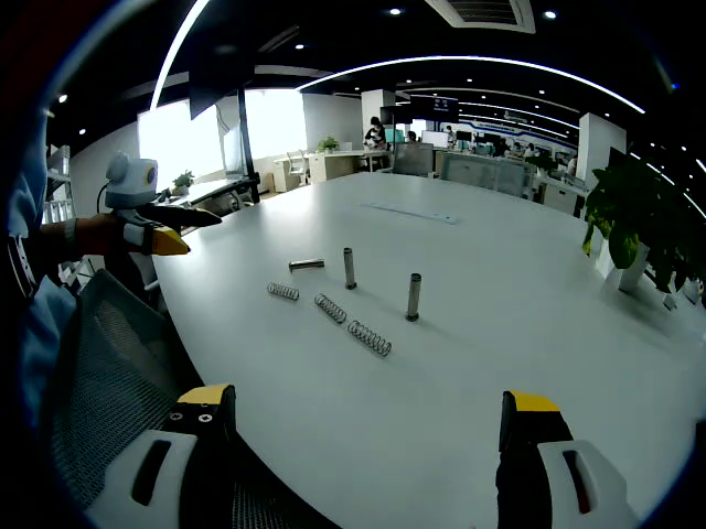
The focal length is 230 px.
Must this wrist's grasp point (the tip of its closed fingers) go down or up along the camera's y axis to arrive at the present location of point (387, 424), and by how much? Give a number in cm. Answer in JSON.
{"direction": "down", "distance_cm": 5.8}

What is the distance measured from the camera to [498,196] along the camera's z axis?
2.705ft

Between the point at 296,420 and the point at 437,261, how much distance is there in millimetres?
324

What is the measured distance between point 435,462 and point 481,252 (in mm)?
380

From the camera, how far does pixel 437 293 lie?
12.50 inches

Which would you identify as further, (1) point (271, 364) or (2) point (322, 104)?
(2) point (322, 104)

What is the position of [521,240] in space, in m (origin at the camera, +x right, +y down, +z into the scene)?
(0.375, -0.099, 0.462)

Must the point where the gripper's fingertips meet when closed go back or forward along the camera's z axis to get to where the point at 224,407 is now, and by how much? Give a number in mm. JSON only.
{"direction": "back", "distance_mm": 45}

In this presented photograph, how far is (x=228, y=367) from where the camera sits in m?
0.221

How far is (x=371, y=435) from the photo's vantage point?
6.46 inches

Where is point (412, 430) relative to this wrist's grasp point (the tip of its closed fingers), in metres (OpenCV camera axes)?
(0.036, 0.062, 0.040)

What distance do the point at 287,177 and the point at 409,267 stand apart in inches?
181.00

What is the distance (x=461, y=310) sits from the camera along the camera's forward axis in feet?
0.938

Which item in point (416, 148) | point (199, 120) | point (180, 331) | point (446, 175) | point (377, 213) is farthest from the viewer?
point (199, 120)

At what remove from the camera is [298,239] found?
494 mm

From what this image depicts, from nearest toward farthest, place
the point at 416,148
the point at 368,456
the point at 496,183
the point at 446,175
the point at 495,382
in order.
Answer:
the point at 368,456 → the point at 495,382 → the point at 496,183 → the point at 446,175 → the point at 416,148

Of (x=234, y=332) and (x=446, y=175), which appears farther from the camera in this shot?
(x=446, y=175)

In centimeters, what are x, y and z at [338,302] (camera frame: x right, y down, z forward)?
(-3.4, 2.7, 31.1)

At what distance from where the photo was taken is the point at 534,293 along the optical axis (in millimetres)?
302

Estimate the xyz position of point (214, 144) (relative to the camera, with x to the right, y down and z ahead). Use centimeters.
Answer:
(-265.7, -246.0, 303.2)

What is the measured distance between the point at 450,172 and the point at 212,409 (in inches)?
49.96

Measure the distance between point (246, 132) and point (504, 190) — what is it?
1.237 m

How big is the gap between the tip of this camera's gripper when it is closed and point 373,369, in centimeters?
10.0

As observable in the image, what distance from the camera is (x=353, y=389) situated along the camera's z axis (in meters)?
0.203

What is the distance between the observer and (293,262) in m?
0.386

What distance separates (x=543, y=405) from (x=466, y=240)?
1.422 ft

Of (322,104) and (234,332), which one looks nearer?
(234,332)
